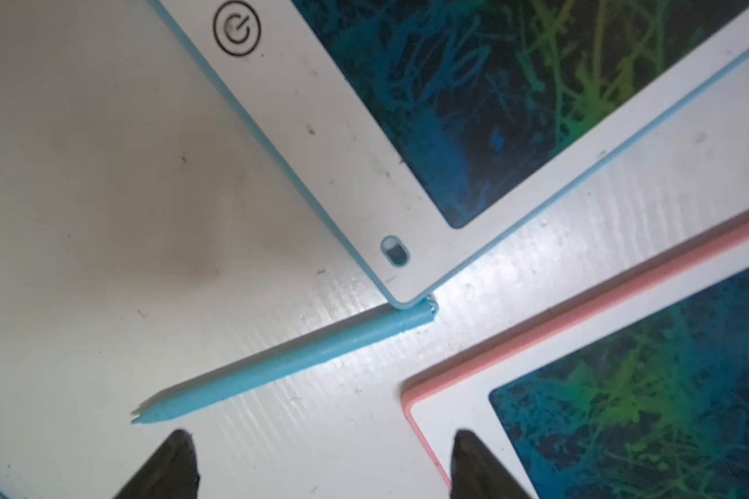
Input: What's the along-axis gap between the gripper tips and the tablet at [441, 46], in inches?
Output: About 2.1 in.
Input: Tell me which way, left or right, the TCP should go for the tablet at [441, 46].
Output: Right!
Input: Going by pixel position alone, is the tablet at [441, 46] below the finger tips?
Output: No.
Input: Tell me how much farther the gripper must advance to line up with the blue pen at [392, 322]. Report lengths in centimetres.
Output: Looks like 4.3 cm.
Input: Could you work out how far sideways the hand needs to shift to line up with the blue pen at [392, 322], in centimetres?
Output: Looks like 2.4 cm to the right.
